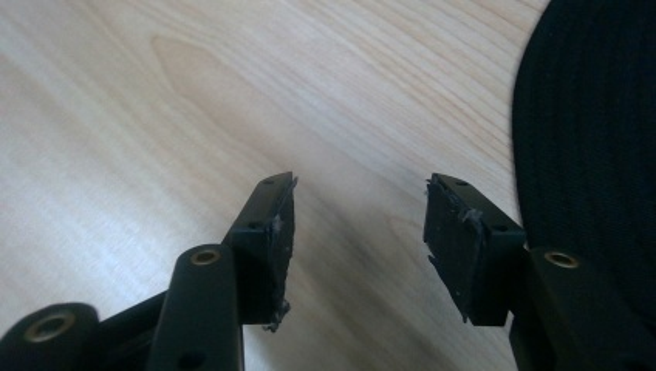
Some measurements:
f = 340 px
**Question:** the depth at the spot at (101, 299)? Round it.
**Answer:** 12 cm

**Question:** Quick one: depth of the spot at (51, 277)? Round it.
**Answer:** 12 cm

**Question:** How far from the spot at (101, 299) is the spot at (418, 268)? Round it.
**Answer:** 11 cm

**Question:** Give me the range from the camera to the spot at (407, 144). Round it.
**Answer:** 14 cm

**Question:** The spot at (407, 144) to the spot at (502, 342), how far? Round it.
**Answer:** 8 cm

